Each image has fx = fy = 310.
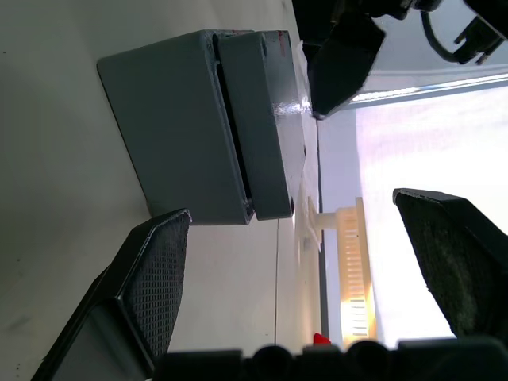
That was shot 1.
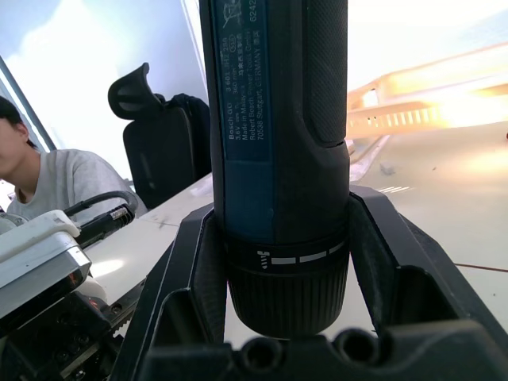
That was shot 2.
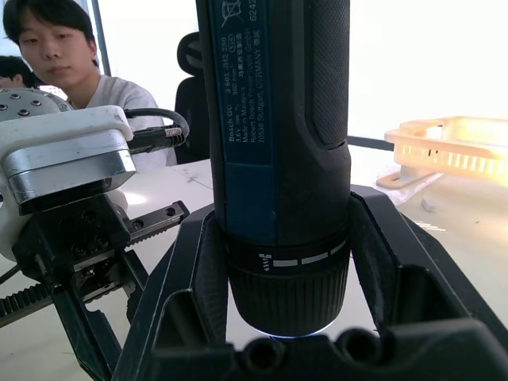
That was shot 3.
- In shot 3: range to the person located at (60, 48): 80 cm.
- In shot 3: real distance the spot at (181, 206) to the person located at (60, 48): 86 cm.
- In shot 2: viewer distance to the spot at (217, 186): 8 cm.
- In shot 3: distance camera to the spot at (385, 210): 7 cm.
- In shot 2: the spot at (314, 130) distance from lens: 7 cm.
